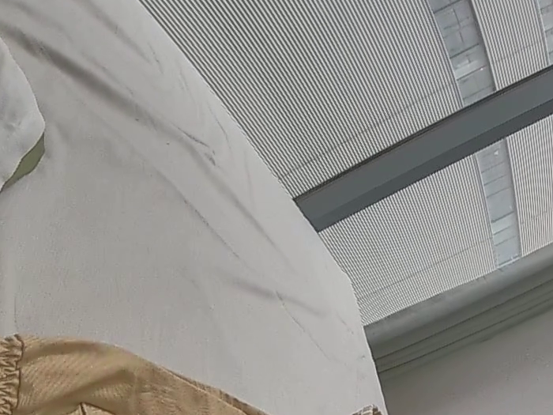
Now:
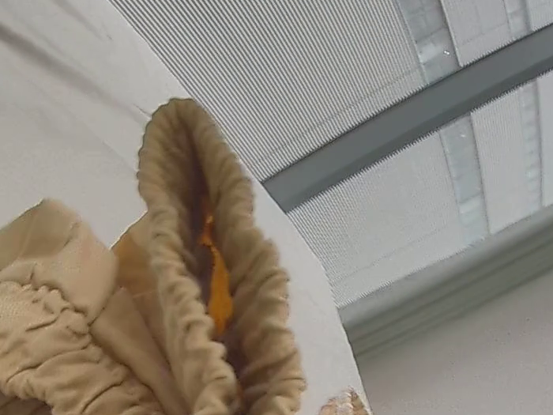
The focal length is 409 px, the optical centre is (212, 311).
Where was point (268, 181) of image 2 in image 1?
[302, 198]
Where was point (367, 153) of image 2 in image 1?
[401, 174]
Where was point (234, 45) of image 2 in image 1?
[275, 65]
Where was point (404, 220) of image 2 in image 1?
[435, 240]
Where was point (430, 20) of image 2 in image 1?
[466, 35]
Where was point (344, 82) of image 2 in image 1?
[381, 104]
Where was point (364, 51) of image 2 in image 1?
[401, 74]
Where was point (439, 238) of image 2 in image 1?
[469, 258]
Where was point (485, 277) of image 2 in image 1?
[513, 299]
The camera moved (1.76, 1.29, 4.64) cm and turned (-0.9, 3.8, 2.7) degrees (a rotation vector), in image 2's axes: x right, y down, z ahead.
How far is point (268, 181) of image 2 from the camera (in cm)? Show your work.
Match in image 1: (302, 198)
Lens distortion: small
Without the rotation = (302, 198) rotated by (0.9, -3.8, -2.7) degrees = (269, 189)
Parallax in y = 189 - 181 = 8 px, too small to triangulate
Estimated depth ≈ 147.5 cm
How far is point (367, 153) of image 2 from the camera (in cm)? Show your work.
Match in image 1: (401, 174)
Lens distortion: too large to triangulate
Estimated depth ≈ 127.3 cm
